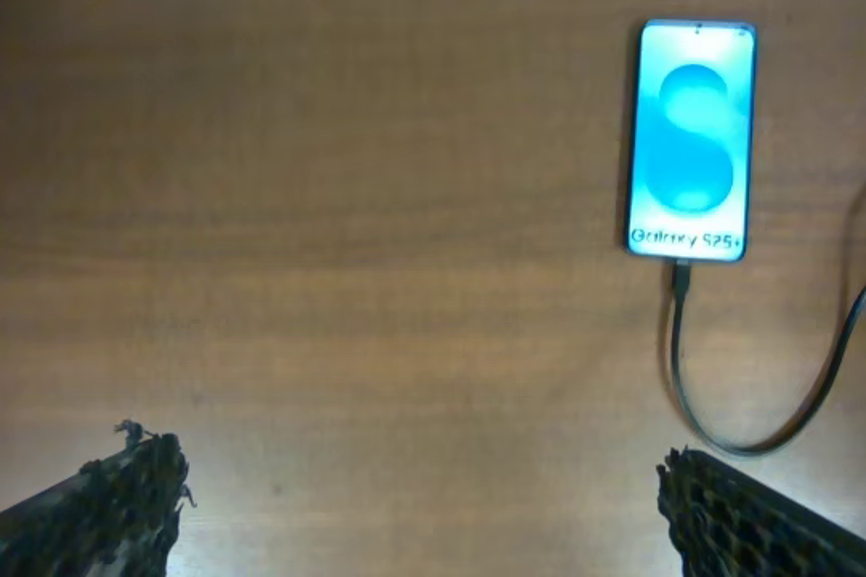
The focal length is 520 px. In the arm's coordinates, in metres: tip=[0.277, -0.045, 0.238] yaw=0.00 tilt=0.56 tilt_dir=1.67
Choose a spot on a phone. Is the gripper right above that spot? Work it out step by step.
Phone: pixel (698, 55)
Going straight down, the gripper lands at: (454, 378)
Error right in the image ≈ 0.160 m
Error up in the image ≈ 0.215 m
Image right, in the arm's axes = (cos(yaw), sin(yaw)) = (cos(0.00), sin(0.00)) = (1.000, 0.000)
Image up, in the arm's axes = (-sin(yaw), cos(yaw)) = (0.000, 1.000)
Move = error right · image right + error up · image up = 0.160 · (1.000, 0.000) + 0.215 · (0.000, 1.000) = (0.160, 0.215) m
Target = tip + move = (0.277, -0.045) + (0.160, 0.215) = (0.437, 0.170) m
Length of the move = √(0.160² + 0.215²) = 0.268 m
Lined up (within 0.02 m)? 0.268 ≥ 0.02, so no
